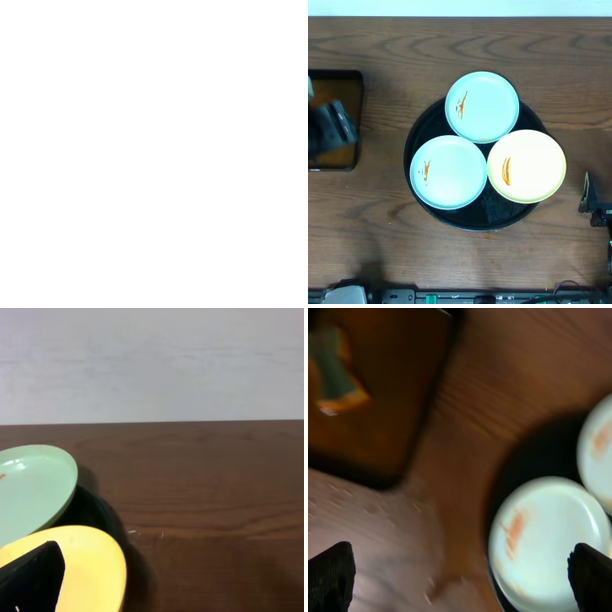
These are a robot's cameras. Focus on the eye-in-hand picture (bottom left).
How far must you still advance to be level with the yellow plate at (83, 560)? Roughly 128 mm ahead of the tips.
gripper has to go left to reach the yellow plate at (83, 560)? yes
